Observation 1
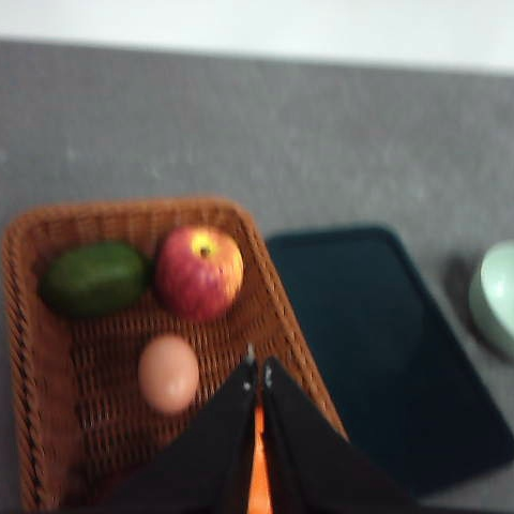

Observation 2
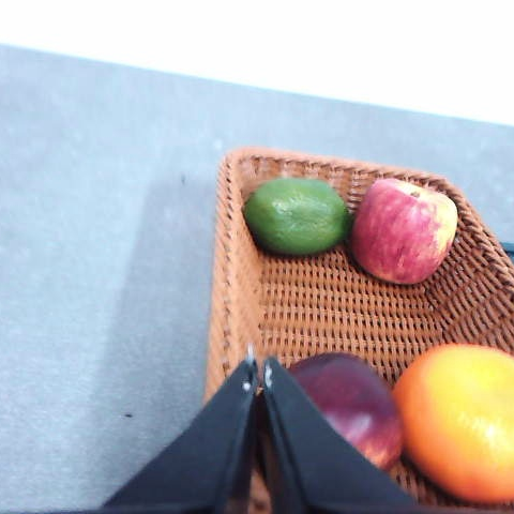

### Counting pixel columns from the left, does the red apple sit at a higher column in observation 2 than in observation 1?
yes

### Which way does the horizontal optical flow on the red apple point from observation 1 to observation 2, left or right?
right

